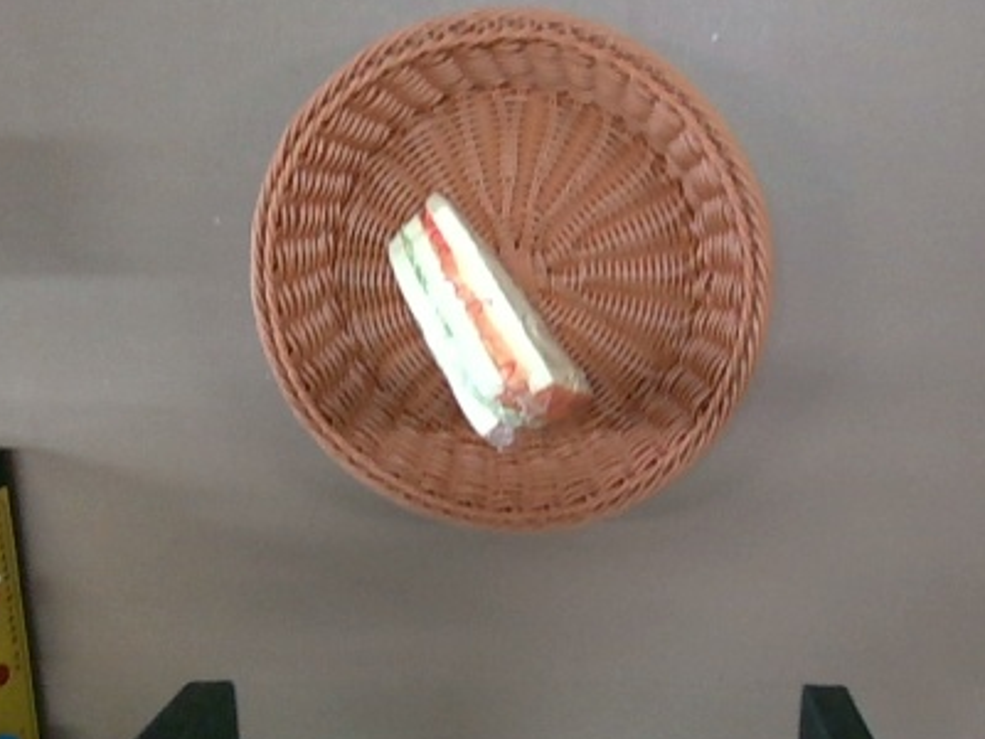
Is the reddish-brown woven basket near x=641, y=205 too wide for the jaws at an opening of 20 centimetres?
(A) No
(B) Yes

(B) Yes

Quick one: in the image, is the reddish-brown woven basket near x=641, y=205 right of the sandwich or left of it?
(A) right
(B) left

(A) right

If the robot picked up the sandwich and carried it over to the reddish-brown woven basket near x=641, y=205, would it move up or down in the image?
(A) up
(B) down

(A) up

